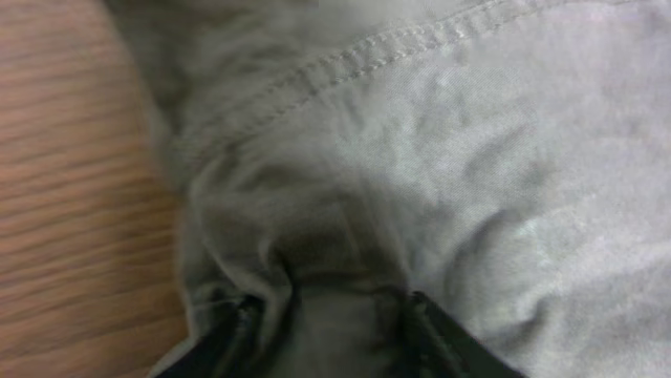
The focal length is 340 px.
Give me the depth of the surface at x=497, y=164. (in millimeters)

About 142 mm from the camera.

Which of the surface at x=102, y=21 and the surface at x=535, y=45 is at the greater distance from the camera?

The more distant is the surface at x=535, y=45.

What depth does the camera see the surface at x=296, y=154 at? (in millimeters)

It's about 126 mm away.

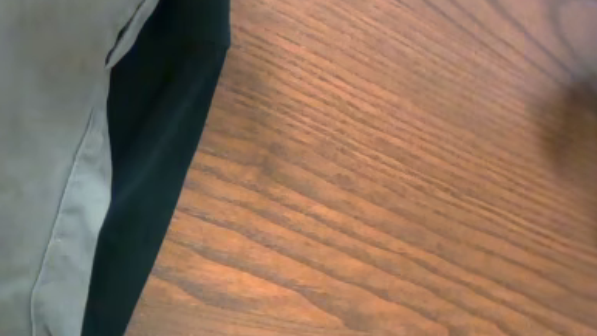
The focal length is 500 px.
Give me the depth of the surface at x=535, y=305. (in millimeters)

About 359 mm from the camera.

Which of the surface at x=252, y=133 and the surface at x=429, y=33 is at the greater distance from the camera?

The more distant is the surface at x=429, y=33.

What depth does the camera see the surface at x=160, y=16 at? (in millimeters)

It's about 214 mm away.

